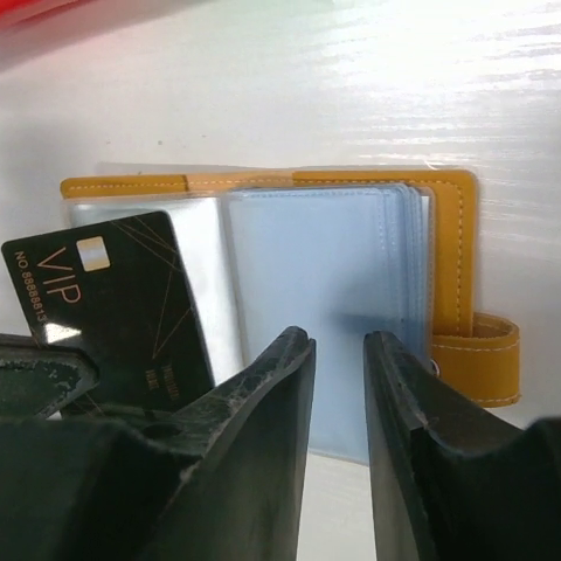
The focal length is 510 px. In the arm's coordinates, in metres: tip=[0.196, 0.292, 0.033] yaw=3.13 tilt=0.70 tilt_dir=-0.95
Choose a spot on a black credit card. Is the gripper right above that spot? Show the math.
Black credit card: at (99, 279)
Where the gripper would land: (358, 322)
Offset right in the picture ≈ -0.089 m
Offset up in the picture ≈ 0.008 m
Picture right, in the arm's axes = (cos(yaw), sin(yaw)) = (cos(3.13), sin(3.13)) = (-1.000, 0.012)
Picture up, in the arm's axes = (-sin(yaw), cos(yaw)) = (-0.012, -1.000)
Move = offset right · picture right + offset up · picture up = -0.089 · (-1.000, 0.012) + 0.008 · (-0.012, -1.000) = (0.089, -0.009) m
Goal = tip + move = (0.196, 0.292) + (0.089, -0.009) = (0.285, 0.283) m
Length of the move = √(0.089² + (-0.009)²) = 0.089 m
Lined up (within 0.02 m)? 0.089 ≥ 0.02, so no
